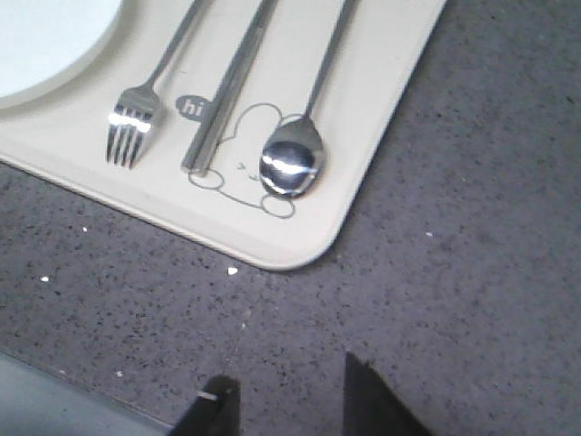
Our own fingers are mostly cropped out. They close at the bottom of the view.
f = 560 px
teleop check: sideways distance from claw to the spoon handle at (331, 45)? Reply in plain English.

I'd say 2.6 cm right.

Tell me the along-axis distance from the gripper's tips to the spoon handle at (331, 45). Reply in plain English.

The spoon handle at (331, 45): 29.9 cm.

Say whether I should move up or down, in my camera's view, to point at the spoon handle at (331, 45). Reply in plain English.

Up from the camera's view.

